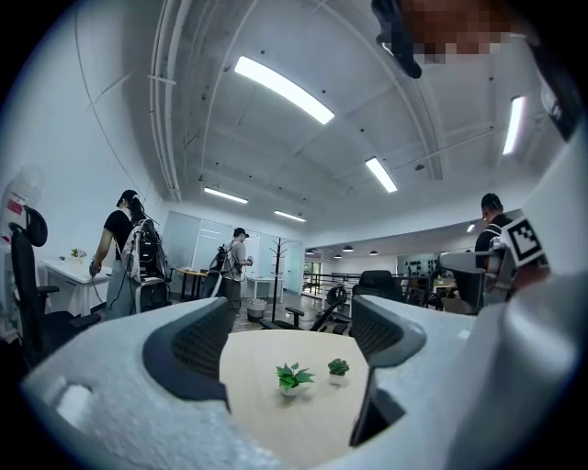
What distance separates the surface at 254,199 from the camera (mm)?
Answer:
4937mm
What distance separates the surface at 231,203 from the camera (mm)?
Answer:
4628mm
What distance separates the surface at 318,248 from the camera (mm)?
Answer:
5739mm
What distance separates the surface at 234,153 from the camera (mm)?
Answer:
3072mm
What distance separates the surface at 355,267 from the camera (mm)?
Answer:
4911mm
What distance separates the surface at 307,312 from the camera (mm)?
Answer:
3309mm
